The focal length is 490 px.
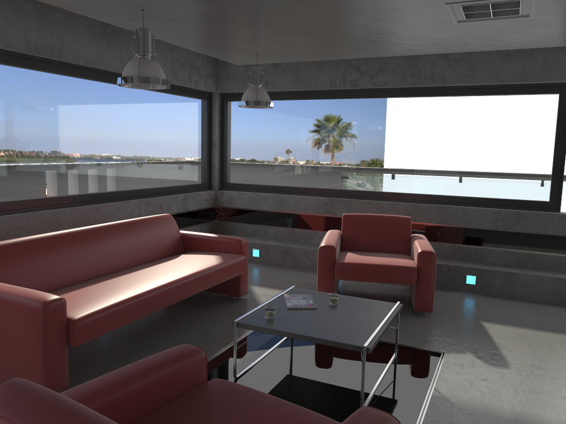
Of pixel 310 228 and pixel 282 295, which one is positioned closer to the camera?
pixel 282 295

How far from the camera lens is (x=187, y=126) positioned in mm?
7077

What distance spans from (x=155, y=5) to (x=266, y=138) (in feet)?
12.8

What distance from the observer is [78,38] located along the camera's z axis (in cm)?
505

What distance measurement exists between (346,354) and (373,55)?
3.11 metres

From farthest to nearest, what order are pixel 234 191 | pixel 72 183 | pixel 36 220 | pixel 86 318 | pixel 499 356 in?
pixel 234 191
pixel 72 183
pixel 36 220
pixel 499 356
pixel 86 318

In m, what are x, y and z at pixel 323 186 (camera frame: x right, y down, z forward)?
(0.58, -0.36, 7.06)

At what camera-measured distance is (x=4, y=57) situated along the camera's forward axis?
4443 mm

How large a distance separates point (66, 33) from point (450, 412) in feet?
15.8

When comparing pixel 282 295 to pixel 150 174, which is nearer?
pixel 282 295

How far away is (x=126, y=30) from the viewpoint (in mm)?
5653

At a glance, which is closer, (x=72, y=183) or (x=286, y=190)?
(x=72, y=183)

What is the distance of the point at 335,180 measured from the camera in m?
6.97

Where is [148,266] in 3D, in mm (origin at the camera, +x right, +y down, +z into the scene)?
(-1266, 514, 4631)

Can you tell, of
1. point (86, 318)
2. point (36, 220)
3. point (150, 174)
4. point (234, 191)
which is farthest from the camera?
point (234, 191)

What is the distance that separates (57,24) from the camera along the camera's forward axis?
482 centimetres

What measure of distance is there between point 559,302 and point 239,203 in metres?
4.40

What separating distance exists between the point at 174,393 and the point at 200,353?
0.73 ft

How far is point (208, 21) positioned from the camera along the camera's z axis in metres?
3.95

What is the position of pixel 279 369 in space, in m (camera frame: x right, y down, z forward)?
(-0.03, 1.18, 3.66)

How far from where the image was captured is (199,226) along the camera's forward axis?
23.9 feet

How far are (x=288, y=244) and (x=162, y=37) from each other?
10.9 ft

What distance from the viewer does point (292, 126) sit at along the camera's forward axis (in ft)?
23.5
